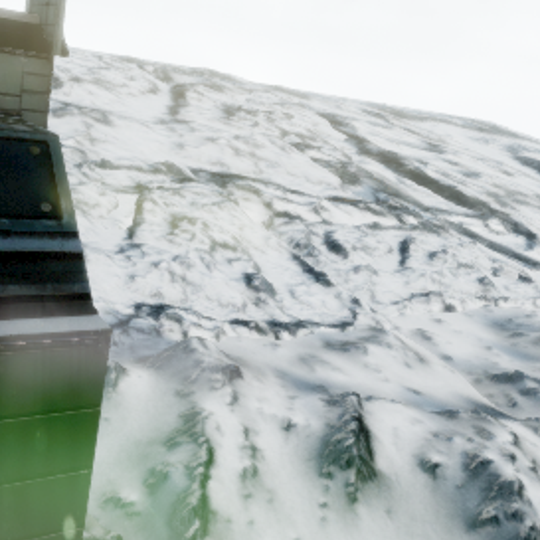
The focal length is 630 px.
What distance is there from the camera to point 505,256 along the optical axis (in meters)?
18.7

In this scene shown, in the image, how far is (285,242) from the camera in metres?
15.0

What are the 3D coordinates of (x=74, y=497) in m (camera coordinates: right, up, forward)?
(-1.22, -1.41, 3.76)

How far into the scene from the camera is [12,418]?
3316 mm

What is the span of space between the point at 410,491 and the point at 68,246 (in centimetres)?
544

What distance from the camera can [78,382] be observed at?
3507 millimetres

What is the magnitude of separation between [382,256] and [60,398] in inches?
519

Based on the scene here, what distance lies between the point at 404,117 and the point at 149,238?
30962 millimetres

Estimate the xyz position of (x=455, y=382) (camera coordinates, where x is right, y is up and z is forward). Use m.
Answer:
(2.91, -1.84, 11.02)

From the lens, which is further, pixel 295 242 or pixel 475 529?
pixel 295 242

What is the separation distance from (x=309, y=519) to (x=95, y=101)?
62.0 feet

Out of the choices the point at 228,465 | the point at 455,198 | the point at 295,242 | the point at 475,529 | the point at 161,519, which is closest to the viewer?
the point at 161,519

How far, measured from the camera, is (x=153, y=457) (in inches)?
260

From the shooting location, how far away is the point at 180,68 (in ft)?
113

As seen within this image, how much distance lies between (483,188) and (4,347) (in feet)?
82.1

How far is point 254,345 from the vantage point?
10012 mm

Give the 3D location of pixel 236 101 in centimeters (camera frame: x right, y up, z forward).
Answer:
(-170, 774, 2944)

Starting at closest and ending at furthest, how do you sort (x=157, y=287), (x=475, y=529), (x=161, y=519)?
(x=161, y=519), (x=475, y=529), (x=157, y=287)

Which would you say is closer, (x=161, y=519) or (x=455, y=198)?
(x=161, y=519)

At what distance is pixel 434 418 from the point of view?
8.97 m

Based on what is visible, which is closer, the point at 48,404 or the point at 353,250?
the point at 48,404

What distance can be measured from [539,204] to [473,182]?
8.40ft

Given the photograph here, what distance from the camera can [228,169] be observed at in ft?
62.6
